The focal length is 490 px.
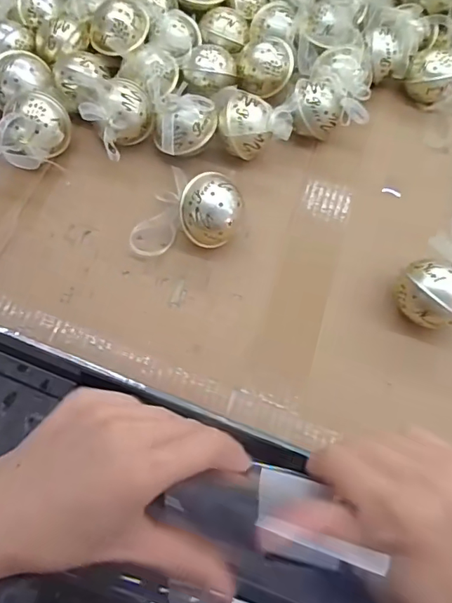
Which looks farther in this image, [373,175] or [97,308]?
[373,175]

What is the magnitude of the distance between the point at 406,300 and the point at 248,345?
0.407 feet

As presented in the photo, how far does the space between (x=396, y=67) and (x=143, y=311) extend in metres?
0.366

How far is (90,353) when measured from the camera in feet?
1.217

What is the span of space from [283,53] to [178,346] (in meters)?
0.310

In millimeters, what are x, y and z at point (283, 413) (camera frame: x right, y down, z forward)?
(40, 78, 370)

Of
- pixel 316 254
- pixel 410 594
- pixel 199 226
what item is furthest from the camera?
pixel 316 254

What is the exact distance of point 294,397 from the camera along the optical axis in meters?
0.376

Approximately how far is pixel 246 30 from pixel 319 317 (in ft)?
1.019

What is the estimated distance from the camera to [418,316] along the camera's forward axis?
15.11 inches

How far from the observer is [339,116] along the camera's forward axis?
1.472 feet

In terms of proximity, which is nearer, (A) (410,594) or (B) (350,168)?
(A) (410,594)

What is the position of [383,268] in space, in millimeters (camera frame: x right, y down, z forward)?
(134, -31, 430)

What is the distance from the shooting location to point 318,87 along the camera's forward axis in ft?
1.431

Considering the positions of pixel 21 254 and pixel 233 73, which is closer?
pixel 21 254

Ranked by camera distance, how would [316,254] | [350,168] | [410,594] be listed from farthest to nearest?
[350,168] → [316,254] → [410,594]

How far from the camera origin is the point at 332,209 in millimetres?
454

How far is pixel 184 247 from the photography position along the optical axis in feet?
1.356

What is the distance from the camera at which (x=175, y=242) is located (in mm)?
413

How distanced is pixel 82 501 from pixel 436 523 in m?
0.158

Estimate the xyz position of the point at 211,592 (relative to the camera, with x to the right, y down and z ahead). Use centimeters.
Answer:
(-0.8, 13.6, 25.2)

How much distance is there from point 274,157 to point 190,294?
170 millimetres

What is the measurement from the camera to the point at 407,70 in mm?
494
